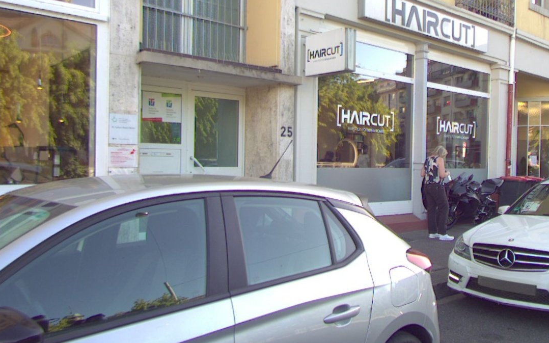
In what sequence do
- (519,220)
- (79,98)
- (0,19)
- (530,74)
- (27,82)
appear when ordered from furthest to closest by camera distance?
(530,74), (27,82), (79,98), (0,19), (519,220)

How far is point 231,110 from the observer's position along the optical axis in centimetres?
858

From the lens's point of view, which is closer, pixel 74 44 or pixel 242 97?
pixel 74 44

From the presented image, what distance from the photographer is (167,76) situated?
296 inches

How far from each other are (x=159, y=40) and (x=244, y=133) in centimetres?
224

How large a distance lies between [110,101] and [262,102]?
2.55 metres

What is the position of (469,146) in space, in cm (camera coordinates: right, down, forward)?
(536, -67, 1356)

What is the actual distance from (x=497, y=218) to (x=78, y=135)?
18.6 feet

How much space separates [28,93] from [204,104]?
3.25 metres

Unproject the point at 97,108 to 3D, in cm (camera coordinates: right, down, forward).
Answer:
(-204, -70, 599)

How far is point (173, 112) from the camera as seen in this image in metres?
7.59

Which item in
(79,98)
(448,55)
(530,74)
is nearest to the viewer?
(79,98)

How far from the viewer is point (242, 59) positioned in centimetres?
828

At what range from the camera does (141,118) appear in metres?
7.28

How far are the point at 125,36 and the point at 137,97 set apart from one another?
700 mm

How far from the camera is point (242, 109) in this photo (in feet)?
27.3

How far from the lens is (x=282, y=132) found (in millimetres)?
7712

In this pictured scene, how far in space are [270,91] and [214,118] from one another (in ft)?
5.80

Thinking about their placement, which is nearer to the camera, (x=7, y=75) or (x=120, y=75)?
(x=120, y=75)

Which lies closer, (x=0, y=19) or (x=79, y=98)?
(x=0, y=19)

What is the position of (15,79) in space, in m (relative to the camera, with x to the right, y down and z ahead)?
(-5.18, -1.79, 10.50)

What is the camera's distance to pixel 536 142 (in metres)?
16.8

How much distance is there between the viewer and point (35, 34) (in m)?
9.17
